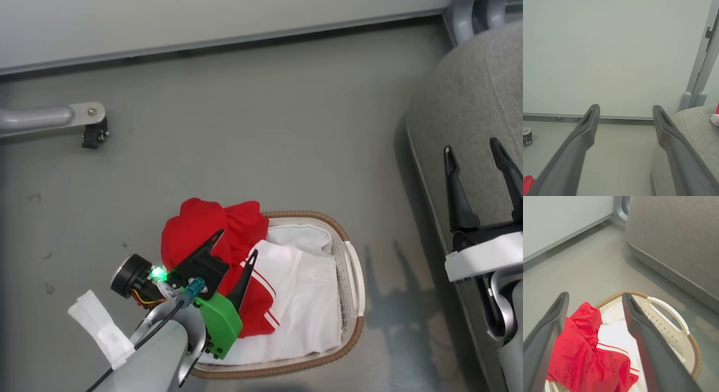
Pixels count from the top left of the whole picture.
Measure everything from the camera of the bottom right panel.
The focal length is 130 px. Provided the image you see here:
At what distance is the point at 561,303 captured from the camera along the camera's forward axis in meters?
0.085

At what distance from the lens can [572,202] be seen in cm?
48.7

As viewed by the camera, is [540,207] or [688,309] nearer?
[540,207]

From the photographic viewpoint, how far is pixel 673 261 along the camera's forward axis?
0.437m

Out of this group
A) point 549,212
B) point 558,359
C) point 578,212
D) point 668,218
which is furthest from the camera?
point 578,212

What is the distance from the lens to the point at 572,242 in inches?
25.81

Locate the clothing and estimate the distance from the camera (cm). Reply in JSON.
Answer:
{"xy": [580, 356], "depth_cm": 26.4}

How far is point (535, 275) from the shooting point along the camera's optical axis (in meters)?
0.525

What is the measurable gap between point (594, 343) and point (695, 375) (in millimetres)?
207

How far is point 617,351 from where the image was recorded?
1.023 feet

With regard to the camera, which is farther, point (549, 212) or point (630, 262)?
point (630, 262)

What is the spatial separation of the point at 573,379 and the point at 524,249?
0.492 metres

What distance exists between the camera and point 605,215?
667mm

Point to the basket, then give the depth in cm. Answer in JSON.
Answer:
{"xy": [670, 324], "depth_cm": 33.5}

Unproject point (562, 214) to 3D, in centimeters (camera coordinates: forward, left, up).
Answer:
(48.1, 23.3, 32.3)

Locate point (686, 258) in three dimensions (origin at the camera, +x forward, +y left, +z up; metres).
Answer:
(0.402, -0.178, 0.098)

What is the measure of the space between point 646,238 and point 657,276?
0.615 feet

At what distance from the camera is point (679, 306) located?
0.528 m

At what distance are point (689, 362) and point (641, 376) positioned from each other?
4.50 inches
